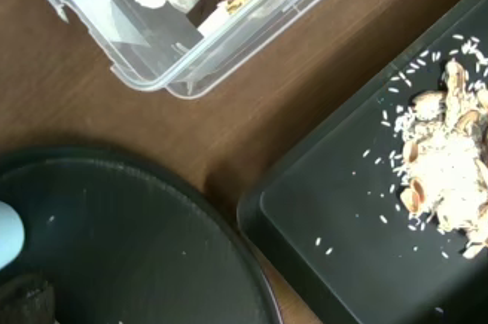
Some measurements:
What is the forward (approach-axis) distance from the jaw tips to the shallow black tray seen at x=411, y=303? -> about 0.207 meters
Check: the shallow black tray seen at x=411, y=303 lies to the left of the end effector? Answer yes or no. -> no
